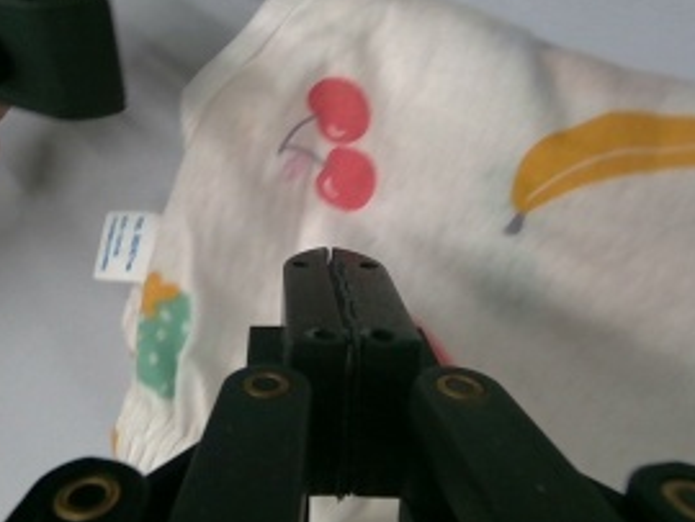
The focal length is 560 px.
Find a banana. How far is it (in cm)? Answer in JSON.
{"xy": [649, 147], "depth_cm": 10.0}
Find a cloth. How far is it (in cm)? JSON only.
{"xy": [552, 253], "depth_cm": 11.3}
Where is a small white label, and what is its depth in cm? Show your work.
Pixel: (124, 243)
Edge pixels: (118, 281), (134, 211)
Span in the image = √((134 - 118)² + (281 - 211)²) = 72 px
True span ≈ 2.5 cm
Distance from the camera = focal length · true span / span in the image = 560 · 2.5 / 72 = 19.4 cm
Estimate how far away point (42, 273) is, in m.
0.22
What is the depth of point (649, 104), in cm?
10.3
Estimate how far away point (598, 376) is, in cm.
11.3
